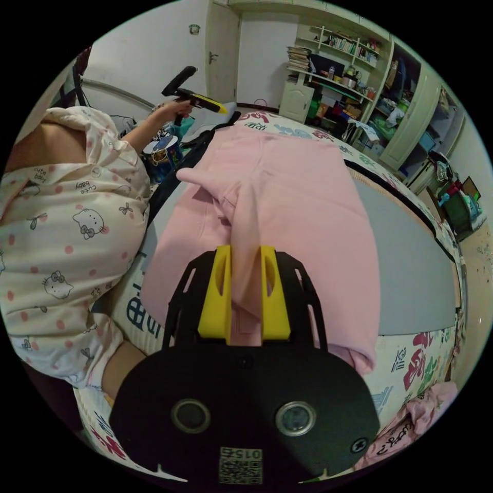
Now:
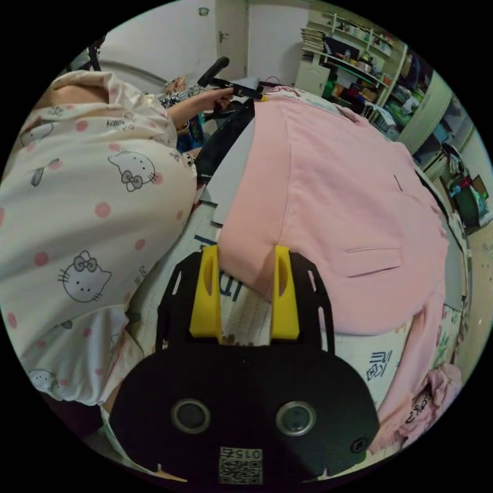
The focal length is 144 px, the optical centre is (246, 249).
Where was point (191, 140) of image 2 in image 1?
[172, 169]
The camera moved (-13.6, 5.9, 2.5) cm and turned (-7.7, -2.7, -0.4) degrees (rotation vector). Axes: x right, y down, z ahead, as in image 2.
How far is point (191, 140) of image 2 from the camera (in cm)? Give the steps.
Same point in image 1: (172, 169)
Lens distortion: too large to triangulate
Estimated depth ≈ 92.6 cm
